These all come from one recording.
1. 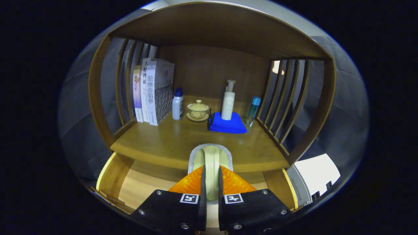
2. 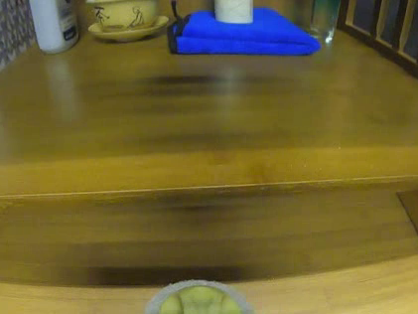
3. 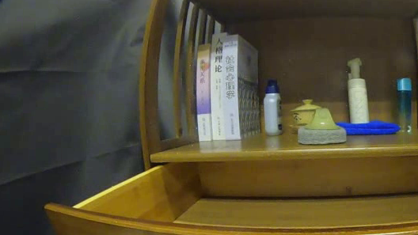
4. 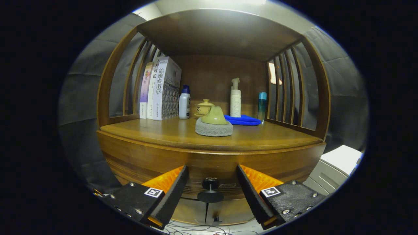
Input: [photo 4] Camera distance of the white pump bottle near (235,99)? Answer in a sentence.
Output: I'd estimate 0.399 m.
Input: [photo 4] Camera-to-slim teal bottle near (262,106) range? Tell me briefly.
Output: Maybe 0.394 m.
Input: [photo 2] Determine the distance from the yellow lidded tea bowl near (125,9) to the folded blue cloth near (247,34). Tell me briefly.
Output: Around 0.121 m.
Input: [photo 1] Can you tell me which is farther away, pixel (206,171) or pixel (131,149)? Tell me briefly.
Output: Farther: pixel (131,149)
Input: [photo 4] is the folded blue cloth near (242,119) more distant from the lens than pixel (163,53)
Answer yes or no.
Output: no
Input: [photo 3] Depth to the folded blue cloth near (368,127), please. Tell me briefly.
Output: About 0.434 m from the camera.
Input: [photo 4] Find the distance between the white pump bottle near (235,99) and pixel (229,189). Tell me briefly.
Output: Approximately 0.349 m.
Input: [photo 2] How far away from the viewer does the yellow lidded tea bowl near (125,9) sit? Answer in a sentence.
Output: It's 0.283 m away.
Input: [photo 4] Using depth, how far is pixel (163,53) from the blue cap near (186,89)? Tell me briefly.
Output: ~0.304 m
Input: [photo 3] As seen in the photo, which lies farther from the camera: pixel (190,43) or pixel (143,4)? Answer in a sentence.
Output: It's pixel (143,4).
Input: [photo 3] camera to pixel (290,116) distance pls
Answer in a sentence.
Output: It's roughly 0.658 m from the lens.
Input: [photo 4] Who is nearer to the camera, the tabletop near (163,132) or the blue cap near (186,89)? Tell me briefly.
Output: Looks like the tabletop.
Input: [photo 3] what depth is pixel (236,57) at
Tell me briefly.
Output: Somewhere near 0.525 m.
